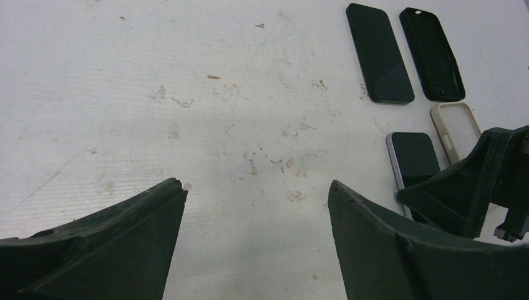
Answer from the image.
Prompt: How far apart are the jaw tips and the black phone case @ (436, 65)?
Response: 38.8 centimetres

